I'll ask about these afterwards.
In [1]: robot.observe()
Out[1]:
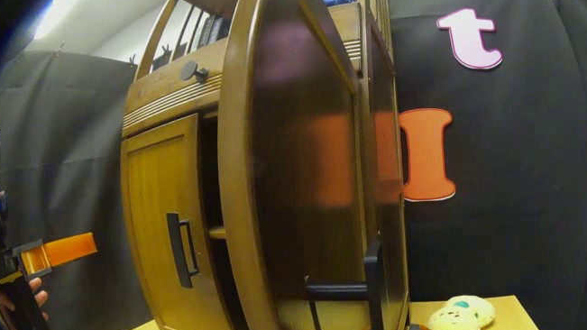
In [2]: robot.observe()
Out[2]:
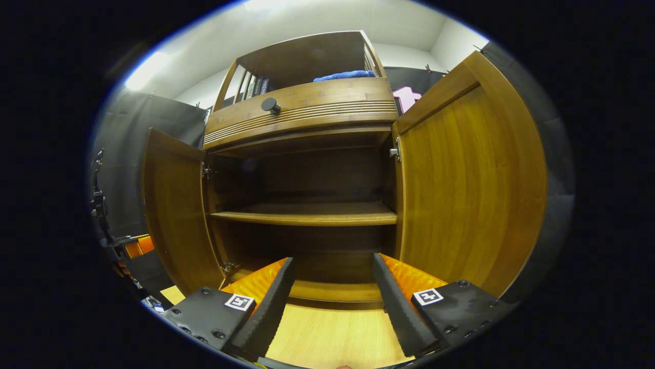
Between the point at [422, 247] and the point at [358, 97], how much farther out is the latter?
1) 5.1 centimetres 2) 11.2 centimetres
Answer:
2
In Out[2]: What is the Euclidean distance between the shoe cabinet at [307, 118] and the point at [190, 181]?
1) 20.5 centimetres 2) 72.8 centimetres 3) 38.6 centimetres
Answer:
3
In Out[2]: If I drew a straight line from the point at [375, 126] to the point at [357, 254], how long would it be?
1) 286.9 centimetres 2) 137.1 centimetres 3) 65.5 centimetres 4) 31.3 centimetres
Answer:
3
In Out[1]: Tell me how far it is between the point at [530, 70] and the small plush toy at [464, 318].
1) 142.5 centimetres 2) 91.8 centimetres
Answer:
2
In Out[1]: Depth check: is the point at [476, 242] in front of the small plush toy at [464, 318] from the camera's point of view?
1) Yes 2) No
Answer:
2
